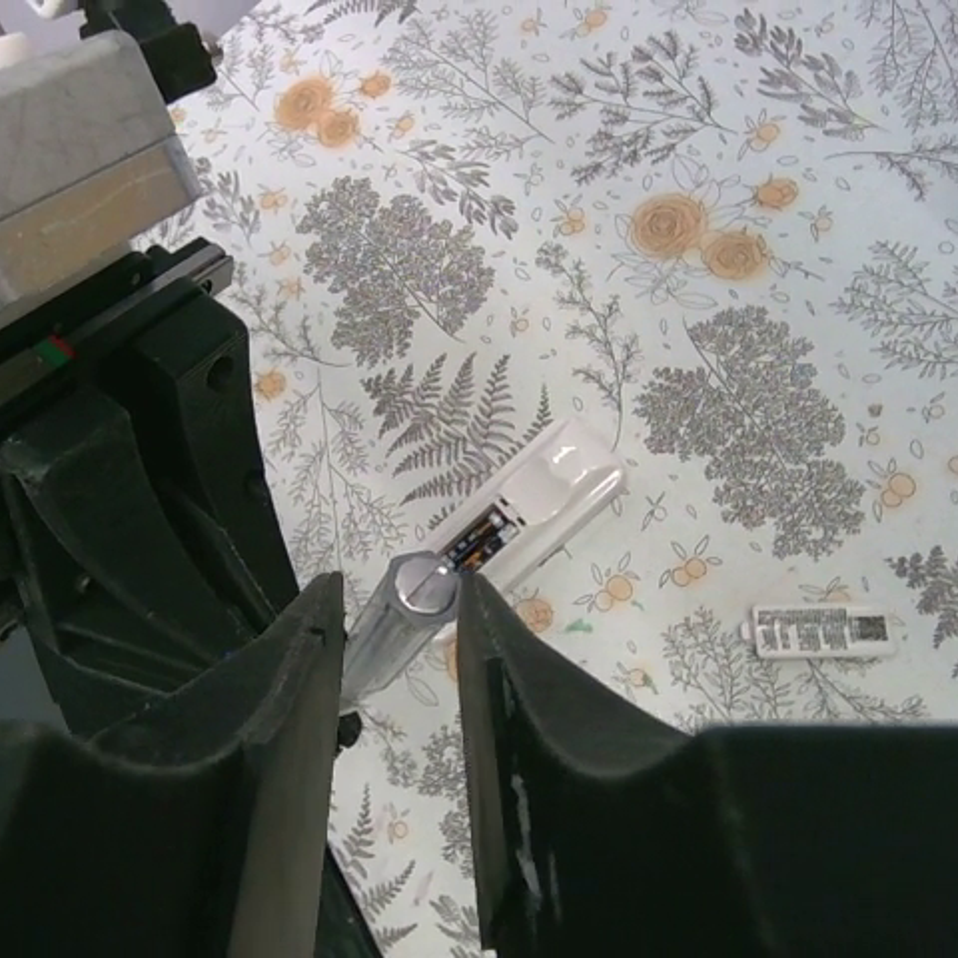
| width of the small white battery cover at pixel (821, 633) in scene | 2.2 centimeters |
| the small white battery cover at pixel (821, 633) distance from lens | 33.8 centimeters |
